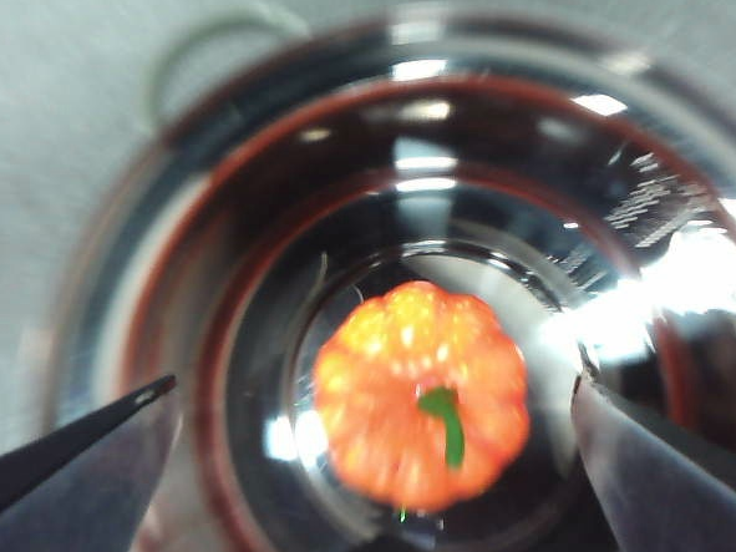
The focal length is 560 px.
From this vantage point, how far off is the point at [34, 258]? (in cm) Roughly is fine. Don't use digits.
Thirty-two centimetres
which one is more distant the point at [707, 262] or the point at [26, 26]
The point at [26, 26]
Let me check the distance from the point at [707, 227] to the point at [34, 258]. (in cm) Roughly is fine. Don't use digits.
Thirty-three centimetres
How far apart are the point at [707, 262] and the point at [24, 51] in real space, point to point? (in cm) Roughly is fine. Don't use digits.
Thirty-nine centimetres
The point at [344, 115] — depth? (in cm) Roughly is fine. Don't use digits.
Twenty centimetres
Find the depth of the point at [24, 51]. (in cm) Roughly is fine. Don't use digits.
Thirty-six centimetres
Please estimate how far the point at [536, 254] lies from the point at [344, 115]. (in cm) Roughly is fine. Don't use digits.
Eleven centimetres
